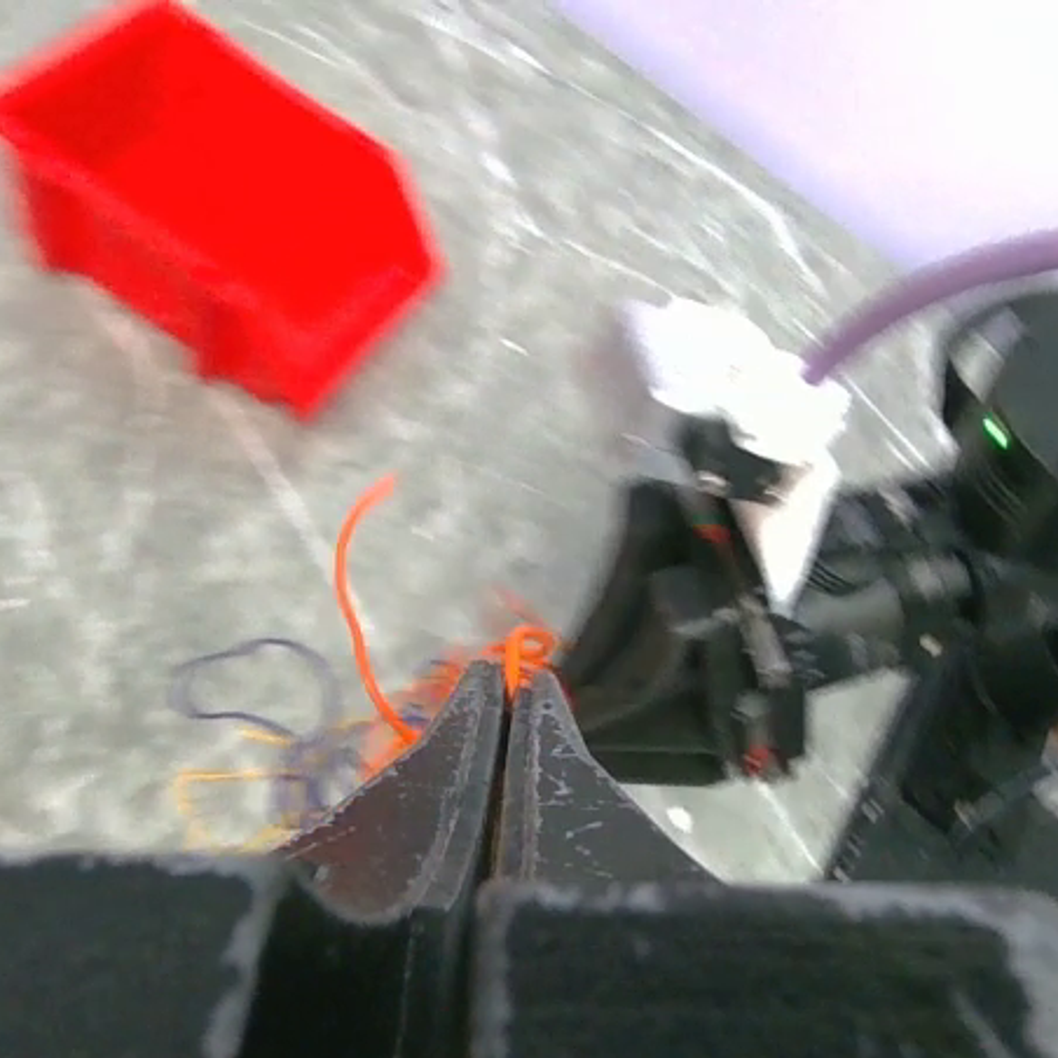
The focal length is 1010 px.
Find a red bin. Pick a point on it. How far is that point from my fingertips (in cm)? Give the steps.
Where the fingertips would meet: pixel (517, 687), depth: about 14.9 cm
Red bin: pixel (214, 197), depth: about 51.8 cm
Ahead = object depth - fingertip depth = 51.8 - 14.9 = 36.9 cm
Right of the fingertips: about -17.1 cm
Down from the fingertips: about -20.8 cm
Total distance = sqrt(ahead^2 + right^2 + down^2) = sqrt(36.9^2 + (-17.1)^2 + (-20.8)^2) = 45.7 cm
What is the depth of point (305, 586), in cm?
45.8
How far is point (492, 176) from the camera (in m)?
0.60
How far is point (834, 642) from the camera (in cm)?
29.0
